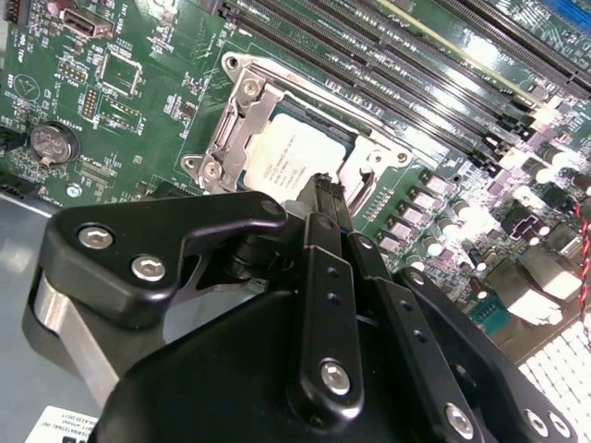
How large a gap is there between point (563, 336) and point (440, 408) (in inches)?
6.77

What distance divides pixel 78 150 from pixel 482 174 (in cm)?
21.2

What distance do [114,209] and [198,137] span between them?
0.11 metres

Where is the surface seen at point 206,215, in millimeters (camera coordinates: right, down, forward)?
(-23, -1, 95)

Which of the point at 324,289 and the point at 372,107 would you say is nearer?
the point at 324,289

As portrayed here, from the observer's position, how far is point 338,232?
0.12 meters

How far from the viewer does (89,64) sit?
0.17 metres

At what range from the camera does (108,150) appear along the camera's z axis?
19.1 cm

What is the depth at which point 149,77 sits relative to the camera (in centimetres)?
17.1

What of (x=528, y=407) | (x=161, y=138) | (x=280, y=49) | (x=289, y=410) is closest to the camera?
(x=289, y=410)

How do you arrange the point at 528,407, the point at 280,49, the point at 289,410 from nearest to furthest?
the point at 289,410 < the point at 528,407 < the point at 280,49

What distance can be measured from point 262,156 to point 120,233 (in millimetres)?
112

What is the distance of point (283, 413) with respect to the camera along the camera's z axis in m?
0.06

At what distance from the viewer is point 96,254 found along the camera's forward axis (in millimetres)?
68

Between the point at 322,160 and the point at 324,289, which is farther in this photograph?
the point at 322,160

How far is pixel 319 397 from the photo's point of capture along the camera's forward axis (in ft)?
0.19

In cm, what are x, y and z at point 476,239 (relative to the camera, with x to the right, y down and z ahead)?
(10.4, 1.2, 20.8)

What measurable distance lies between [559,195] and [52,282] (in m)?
0.21

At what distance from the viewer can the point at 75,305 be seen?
6.9 centimetres

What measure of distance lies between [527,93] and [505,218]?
6.7 centimetres

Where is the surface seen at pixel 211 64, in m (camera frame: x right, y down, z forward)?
(-0.038, -0.071, 0.168)

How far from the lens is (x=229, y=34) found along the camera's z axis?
0.528ft
